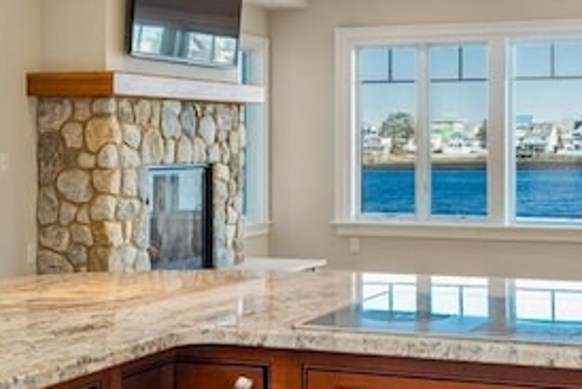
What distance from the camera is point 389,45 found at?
8317 millimetres

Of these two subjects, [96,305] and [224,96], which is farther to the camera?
[224,96]

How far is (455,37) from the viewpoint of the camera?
26.4 feet

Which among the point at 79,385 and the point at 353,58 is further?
the point at 353,58

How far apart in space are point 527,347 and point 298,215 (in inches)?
257

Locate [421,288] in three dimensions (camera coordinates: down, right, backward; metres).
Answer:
(0.23, 0.33, -2.82)

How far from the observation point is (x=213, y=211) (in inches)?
289

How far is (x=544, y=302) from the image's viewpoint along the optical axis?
2588mm

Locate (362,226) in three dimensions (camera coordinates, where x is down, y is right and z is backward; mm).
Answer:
(234, 527, -8371)

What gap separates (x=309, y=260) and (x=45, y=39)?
2.88 meters

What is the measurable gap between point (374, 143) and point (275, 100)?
0.82 metres

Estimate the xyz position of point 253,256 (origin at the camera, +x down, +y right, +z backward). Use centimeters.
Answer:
(45, -27, -842)

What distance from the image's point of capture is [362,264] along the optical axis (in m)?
8.39

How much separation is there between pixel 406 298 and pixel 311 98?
233 inches

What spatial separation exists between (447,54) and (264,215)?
1.83 m

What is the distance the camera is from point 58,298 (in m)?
2.68

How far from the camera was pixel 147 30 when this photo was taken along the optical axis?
6369 millimetres

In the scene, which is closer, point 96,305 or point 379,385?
point 379,385

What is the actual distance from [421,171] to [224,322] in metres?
6.05

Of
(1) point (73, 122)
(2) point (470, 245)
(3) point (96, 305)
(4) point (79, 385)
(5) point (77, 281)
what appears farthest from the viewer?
(2) point (470, 245)

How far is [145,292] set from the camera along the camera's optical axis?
110 inches

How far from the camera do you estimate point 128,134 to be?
20.6 feet

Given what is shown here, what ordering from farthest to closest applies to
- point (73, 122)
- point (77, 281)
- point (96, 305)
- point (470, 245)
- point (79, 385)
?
point (470, 245), point (73, 122), point (77, 281), point (96, 305), point (79, 385)
